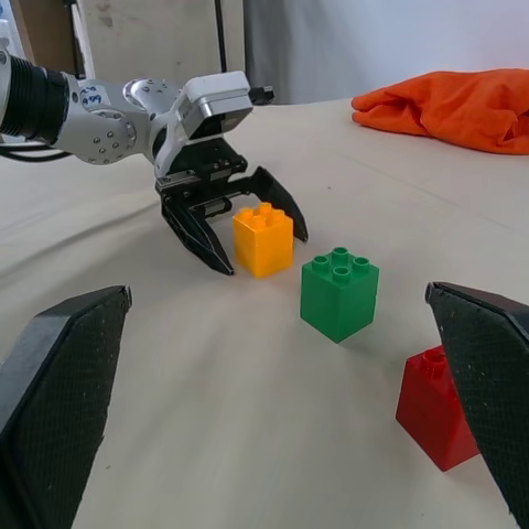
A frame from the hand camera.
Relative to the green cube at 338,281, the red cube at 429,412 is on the right in the image.
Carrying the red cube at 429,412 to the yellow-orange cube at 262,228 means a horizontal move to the left in the frame.
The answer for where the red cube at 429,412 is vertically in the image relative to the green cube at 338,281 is down.
